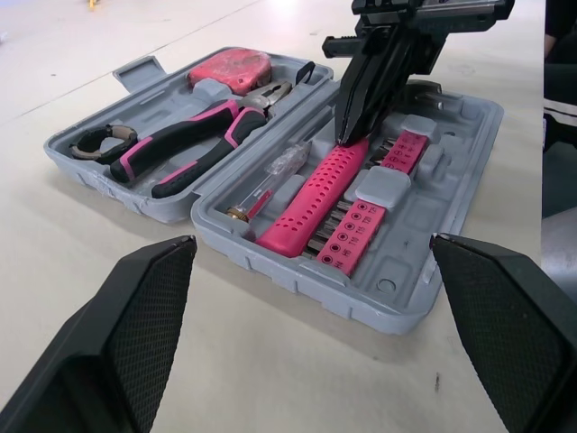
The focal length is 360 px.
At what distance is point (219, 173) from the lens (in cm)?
20.7

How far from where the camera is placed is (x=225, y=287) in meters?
0.175

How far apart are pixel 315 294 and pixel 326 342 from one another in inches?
0.83

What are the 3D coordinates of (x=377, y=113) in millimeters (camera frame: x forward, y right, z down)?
(222, 55, -65)

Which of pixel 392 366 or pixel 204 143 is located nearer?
pixel 392 366

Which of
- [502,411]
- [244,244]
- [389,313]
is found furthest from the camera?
[244,244]

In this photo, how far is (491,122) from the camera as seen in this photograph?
234 mm

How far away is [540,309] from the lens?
0.200ft

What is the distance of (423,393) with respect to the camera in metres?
0.137

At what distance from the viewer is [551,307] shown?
0.201 feet

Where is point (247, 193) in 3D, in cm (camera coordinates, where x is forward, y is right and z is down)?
(20.4, -2.4, -1.3)

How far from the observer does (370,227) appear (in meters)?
0.177

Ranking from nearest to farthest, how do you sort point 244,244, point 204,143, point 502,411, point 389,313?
point 502,411
point 389,313
point 244,244
point 204,143

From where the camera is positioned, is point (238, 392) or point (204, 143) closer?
point (238, 392)

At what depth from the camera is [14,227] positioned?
0.208 meters

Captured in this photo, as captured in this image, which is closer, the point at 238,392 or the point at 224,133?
the point at 238,392

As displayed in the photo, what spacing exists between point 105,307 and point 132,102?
25.5 centimetres

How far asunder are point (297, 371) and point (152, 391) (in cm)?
8.5

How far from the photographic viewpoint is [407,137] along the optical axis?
0.748ft

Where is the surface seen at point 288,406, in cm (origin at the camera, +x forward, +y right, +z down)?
(13.5, -0.1, 7.3)

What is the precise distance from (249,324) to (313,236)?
0.053m

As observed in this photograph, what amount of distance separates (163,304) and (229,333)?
0.283 feet

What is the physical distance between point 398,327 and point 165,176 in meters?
0.168
